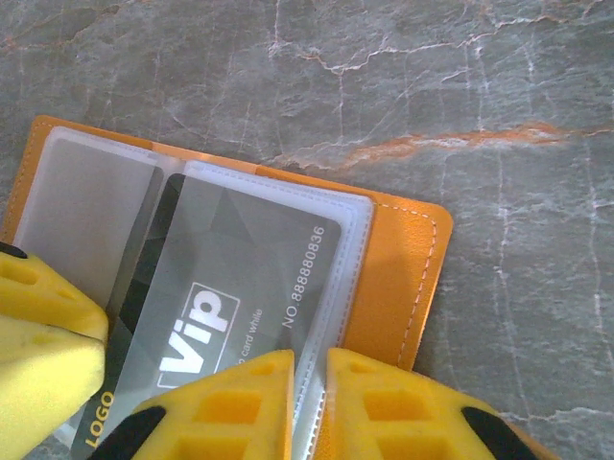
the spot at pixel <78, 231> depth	132 millimetres.
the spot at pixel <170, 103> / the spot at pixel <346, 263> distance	92 millimetres.
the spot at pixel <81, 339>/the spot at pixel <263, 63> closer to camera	The spot at pixel <81, 339>.
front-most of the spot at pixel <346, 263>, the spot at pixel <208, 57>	The spot at pixel <346, 263>.
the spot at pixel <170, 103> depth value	137 millimetres.
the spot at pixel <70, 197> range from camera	137 millimetres.
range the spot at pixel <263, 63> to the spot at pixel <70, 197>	86 millimetres.
